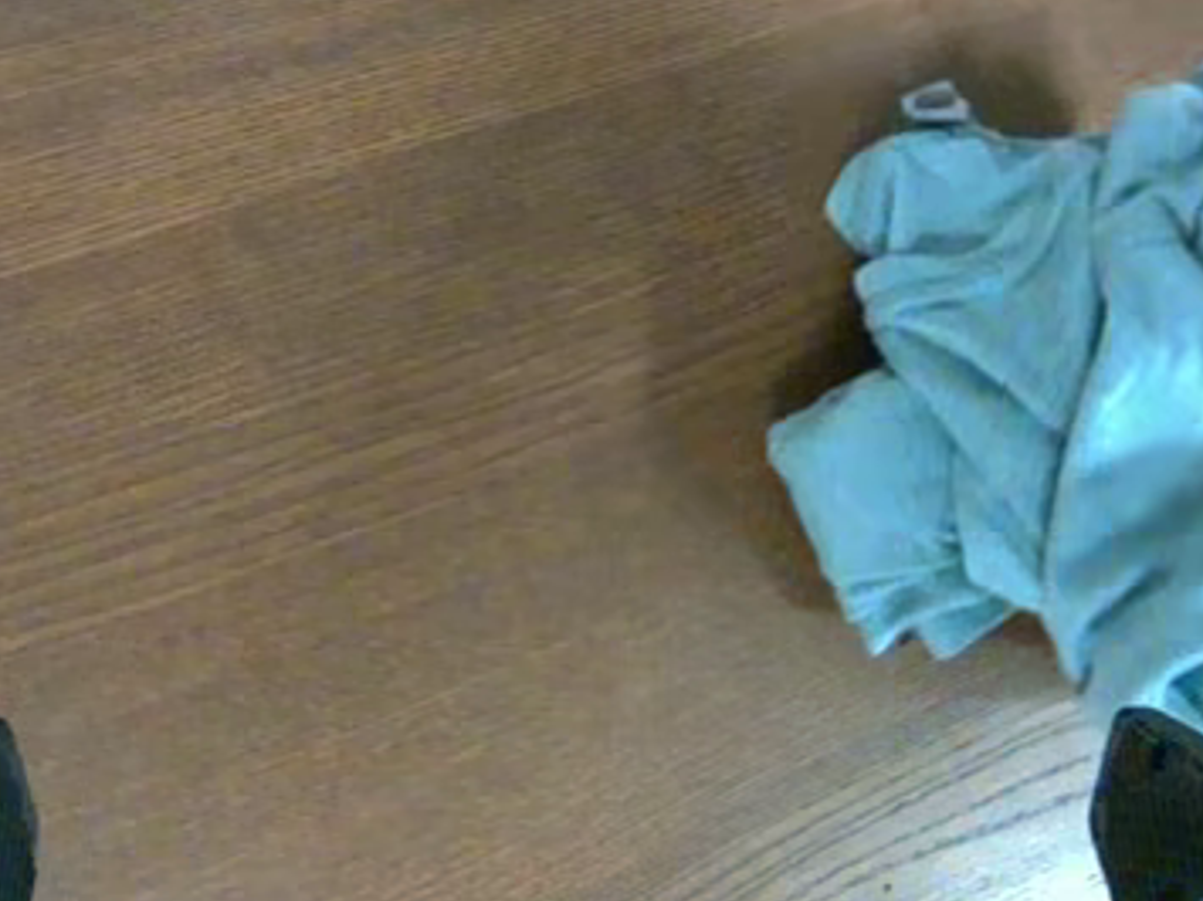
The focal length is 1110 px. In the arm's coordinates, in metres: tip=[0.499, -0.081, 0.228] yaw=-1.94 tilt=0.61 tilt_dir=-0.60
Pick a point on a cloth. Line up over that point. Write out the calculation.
Cloth: at (1116, 462)
Where the gripper would land: (441, 605)
Error right in the picture ≈ 0.166 m
Error up in the picture ≈ 0.040 m
Picture right, in the arm's axes = (cos(yaw), sin(yaw)) = (cos(-1.94), sin(-1.94)) = (-0.361, -0.933)
Picture up, in the arm's axes = (-sin(yaw), cos(yaw)) = (0.933, -0.361)
Move = error right × picture right + error up × picture up = 0.166 × (-0.361, -0.933) + 0.040 × (0.933, -0.361) = (-0.023, -0.169) m
Target = tip + move = (0.499, -0.081) + (-0.023, -0.169) = (0.476, -0.250) m
Length of the move = √((-0.023)² + (-0.169)²) = 0.171 m
Lined up before moving (within 0.02 m)? 0.171 ≥ 0.02, so no
